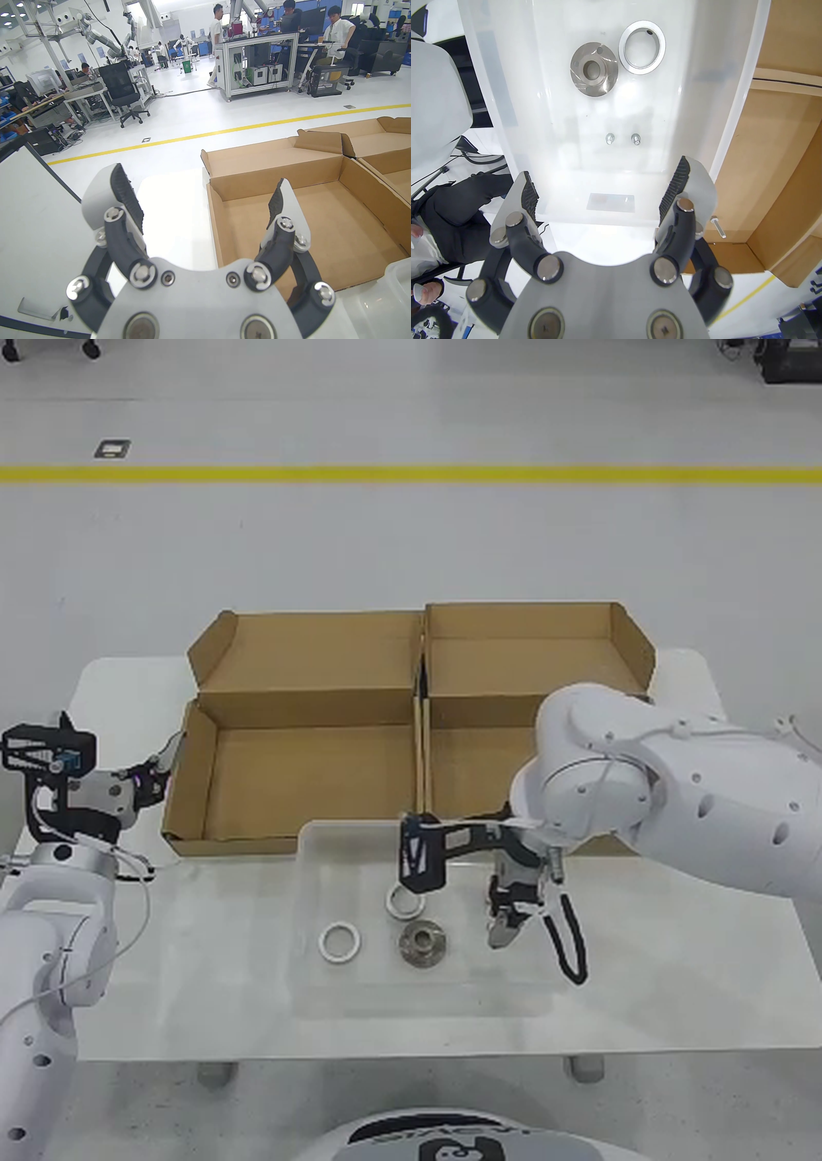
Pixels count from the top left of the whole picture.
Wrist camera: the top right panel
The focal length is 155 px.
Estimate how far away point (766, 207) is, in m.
0.26
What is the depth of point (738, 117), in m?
0.11
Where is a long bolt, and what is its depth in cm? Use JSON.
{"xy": [718, 226], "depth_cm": 27.2}
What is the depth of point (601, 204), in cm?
19.8
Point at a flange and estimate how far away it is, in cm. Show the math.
Location: (593, 69)
Edge pixels: (570, 69), (617, 69)
Apparent size = 617 - 570 = 47 px
Physical size: about 5.4 cm
Distance = focal length * physical size / apparent size = 155 * 5.4 / 47 = 17.8 cm
